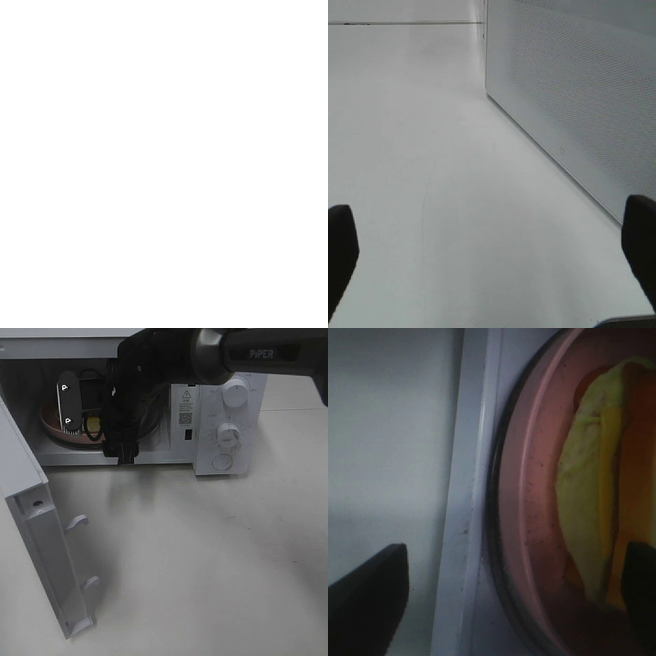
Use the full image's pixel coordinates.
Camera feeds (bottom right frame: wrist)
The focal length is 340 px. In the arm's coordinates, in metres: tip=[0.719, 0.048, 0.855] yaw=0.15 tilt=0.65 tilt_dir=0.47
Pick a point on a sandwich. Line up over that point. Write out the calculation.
Sandwich: at (619, 484)
Spot straight below the gripper: (410, 506)
Error right in the image ≈ 0.088 m
Error up in the image ≈ 0.017 m
Image right, in the arm's axes = (cos(yaw), sin(yaw)) = (cos(0.15), sin(0.15)) = (0.989, 0.149)
Image up, in the arm's axes = (-sin(yaw), cos(yaw)) = (-0.149, 0.989)
Move = error right × image right + error up × image up = 0.088 × (0.989, 0.149) + 0.017 × (-0.149, 0.989) = (0.084, 0.030) m
Goal = tip + move = (0.719, 0.048) + (0.084, 0.030) = (0.803, 0.078) m
Length of the move = √(0.084² + 0.030²) = 0.089 m
Lined up before the move (within 0.02 m)? 0.089 ≥ 0.02, so no
